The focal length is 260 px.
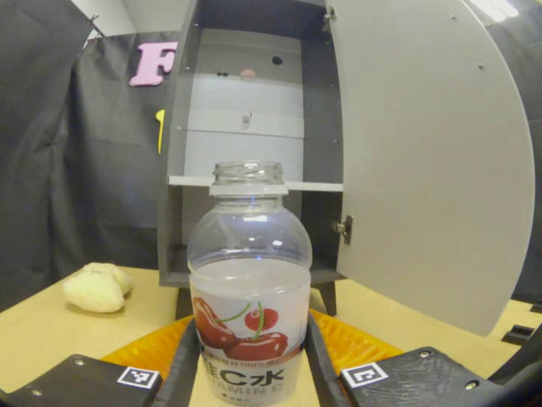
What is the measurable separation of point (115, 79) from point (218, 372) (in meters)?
1.382

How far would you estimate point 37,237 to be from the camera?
676 millimetres

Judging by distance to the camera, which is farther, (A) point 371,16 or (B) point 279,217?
(A) point 371,16

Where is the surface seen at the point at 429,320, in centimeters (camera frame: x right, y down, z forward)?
(38.1, 31.8, 44.2)

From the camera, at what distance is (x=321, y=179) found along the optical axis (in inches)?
24.95

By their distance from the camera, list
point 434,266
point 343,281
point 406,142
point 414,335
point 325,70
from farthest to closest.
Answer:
1. point 343,281
2. point 325,70
3. point 414,335
4. point 406,142
5. point 434,266

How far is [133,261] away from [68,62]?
1.212m

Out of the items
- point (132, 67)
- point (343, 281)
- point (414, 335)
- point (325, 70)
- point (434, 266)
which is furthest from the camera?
point (132, 67)

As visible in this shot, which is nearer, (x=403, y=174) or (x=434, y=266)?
(x=434, y=266)

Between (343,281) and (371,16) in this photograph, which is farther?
(343,281)

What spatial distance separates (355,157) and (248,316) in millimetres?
429

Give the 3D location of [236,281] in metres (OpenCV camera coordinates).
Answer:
(-0.014, 0.038, 0.101)

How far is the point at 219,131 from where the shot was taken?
689 millimetres

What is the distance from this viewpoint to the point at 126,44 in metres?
0.967

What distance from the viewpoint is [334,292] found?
20.52 inches

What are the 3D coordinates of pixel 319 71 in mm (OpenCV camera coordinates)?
(148, -419, 612)

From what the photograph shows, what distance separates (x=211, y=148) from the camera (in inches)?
27.00

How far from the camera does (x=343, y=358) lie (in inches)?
3.58

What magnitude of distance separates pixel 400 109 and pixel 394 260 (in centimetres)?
26.6

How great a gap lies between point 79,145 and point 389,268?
120.5cm

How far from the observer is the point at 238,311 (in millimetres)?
98

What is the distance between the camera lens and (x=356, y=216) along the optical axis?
0.453 m

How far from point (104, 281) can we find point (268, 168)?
53.1cm
